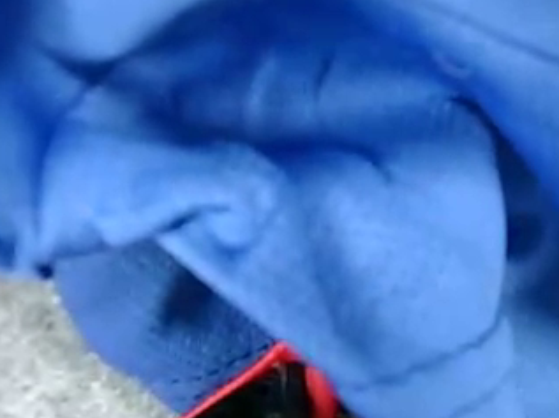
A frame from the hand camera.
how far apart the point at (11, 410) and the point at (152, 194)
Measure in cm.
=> 7.1 cm
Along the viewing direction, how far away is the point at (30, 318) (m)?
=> 0.119 m
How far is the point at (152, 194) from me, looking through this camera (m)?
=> 0.067 m
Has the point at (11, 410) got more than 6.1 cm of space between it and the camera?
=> yes
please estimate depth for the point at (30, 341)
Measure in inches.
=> 4.7 in
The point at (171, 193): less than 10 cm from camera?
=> yes
